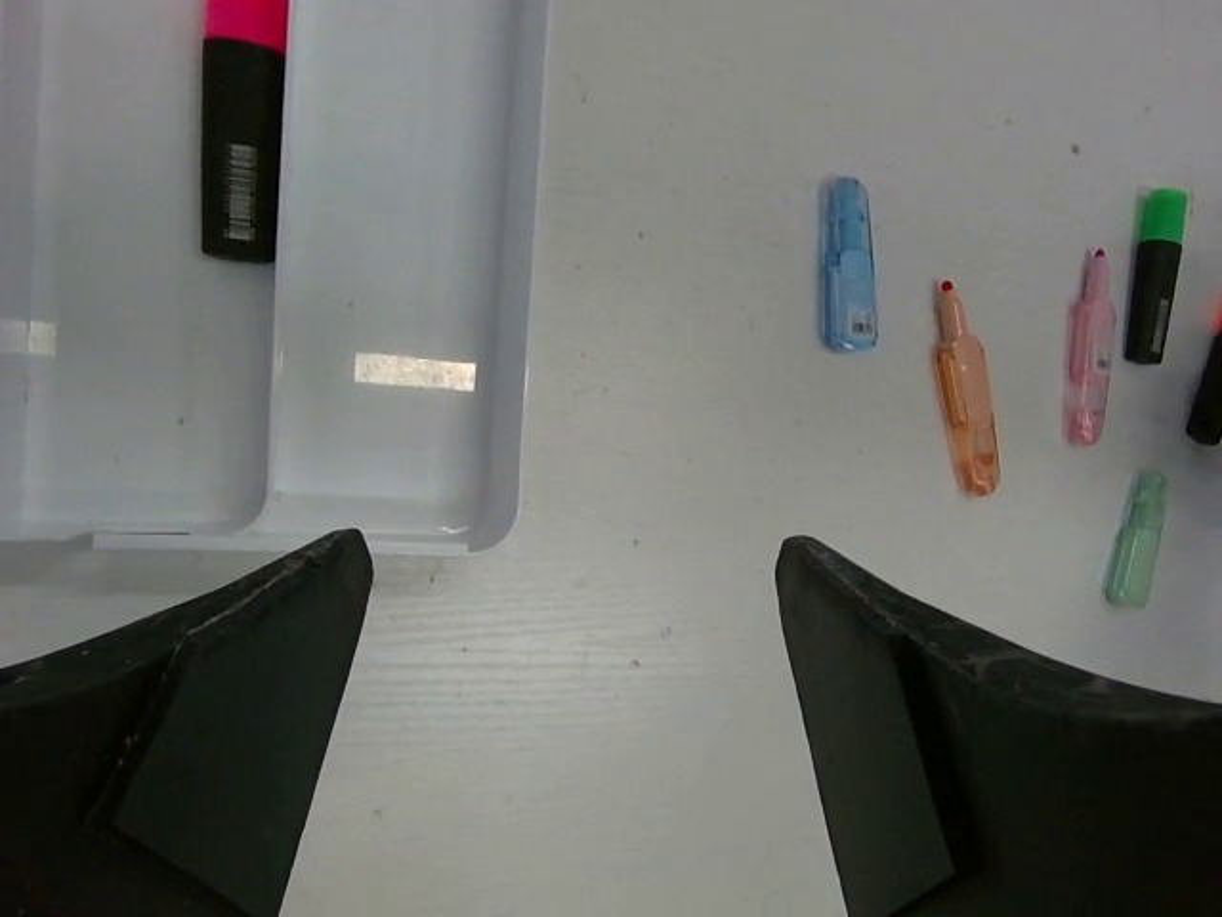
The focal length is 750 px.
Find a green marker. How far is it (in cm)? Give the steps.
Pixel: (1165, 211)
Edge pixels: (1140, 364), (1169, 188)
Span in the image = √((1169 - 1140)² + (364 - 188)²) = 178 px
Physical span ≈ 10.7 cm
Depth = focal length × physical span / span in the image = 750 × 10.7 / 178 = 45.1 cm
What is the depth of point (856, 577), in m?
0.117
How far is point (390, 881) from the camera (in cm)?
30.3
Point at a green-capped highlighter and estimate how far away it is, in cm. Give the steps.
Pixel: (1135, 554)
Edge pixels: (1123, 607), (1155, 471)
Span in the image = √((1155 - 1123)² + (607 - 471)²) = 140 px
Physical span ≈ 8.8 cm
Depth = focal length × physical span / span in the image = 750 × 8.8 / 140 = 47.1 cm
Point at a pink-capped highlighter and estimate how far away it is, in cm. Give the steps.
Pixel: (235, 113)
Edge pixels: (202, 127), (280, 132)
Span in the image = √((280 - 202)² + (132 - 127)²) = 78 px
Physical span ≈ 2.5 cm
Depth = focal length × physical span / span in the image = 750 × 2.5 / 78 = 24.0 cm
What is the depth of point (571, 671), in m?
0.330
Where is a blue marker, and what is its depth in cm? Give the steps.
Pixel: (850, 306)
Edge pixels: (849, 178), (849, 350)
Span in the image = 350 - 178 = 172 px
Physical span ≈ 8.5 cm
Depth = focal length × physical span / span in the image = 750 × 8.5 / 172 = 37.1 cm
